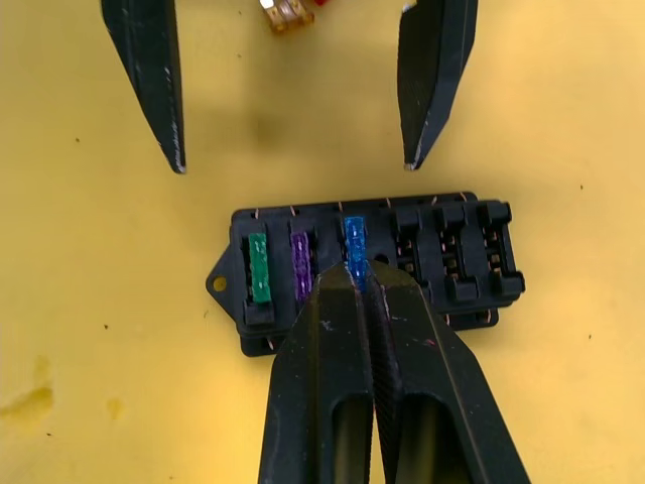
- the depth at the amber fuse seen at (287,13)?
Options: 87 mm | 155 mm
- 155 mm
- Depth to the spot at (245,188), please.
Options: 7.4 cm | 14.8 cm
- 14.8 cm
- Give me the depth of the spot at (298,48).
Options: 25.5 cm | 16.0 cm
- 16.0 cm
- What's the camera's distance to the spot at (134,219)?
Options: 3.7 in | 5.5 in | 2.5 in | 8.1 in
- 5.5 in
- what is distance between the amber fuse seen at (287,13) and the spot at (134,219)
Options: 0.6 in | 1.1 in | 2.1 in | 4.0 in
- 4.0 in
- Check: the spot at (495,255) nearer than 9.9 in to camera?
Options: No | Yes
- Yes
